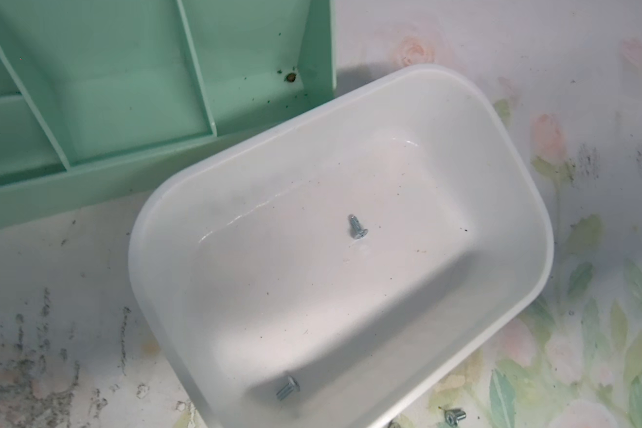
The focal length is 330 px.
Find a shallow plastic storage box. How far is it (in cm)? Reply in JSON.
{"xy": [266, 296], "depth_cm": 23.3}
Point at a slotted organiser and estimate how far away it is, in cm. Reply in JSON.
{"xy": [68, 79], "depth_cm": 19.1}
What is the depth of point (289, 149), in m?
0.204
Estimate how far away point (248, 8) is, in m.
0.194
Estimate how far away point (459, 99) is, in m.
0.219
